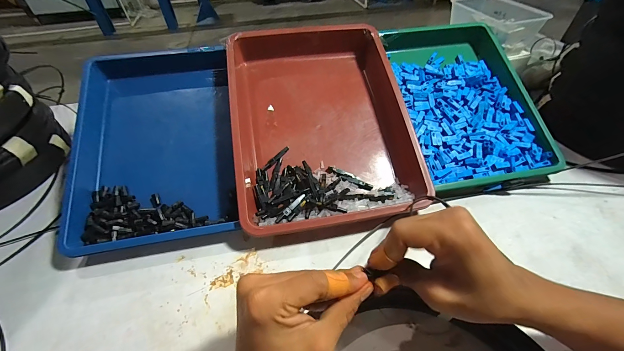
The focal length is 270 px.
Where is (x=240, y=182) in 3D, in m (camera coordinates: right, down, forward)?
(-0.096, 0.009, 0.361)

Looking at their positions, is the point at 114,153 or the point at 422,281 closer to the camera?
the point at 422,281

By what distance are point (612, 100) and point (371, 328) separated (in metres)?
0.48

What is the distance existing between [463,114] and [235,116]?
384 mm

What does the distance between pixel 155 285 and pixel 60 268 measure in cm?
13.3

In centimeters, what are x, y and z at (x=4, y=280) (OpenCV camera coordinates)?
(-38.1, 13.0, 33.4)

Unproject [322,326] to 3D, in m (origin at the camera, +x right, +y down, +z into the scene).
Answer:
(0.008, 0.112, 0.200)

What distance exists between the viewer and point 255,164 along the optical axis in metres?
0.42

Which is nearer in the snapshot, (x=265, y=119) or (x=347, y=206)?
(x=347, y=206)

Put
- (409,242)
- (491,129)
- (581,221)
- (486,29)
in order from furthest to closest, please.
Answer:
(486,29) → (491,129) → (581,221) → (409,242)

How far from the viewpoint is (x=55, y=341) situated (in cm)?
28.9

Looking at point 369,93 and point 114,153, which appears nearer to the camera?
point 114,153

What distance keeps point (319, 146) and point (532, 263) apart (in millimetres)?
326

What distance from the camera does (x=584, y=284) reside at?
31.2 centimetres

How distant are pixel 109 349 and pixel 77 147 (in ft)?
0.89

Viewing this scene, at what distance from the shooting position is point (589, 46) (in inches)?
16.37

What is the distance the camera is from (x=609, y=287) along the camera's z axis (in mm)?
310

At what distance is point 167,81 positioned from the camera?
48.8 cm

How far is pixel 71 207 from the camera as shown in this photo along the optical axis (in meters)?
0.36

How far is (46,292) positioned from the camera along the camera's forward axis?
0.33 m

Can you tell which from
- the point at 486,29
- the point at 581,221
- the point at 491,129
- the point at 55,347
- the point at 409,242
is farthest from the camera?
the point at 486,29

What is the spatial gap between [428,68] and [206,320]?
0.53 m

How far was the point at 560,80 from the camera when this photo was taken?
0.49 m
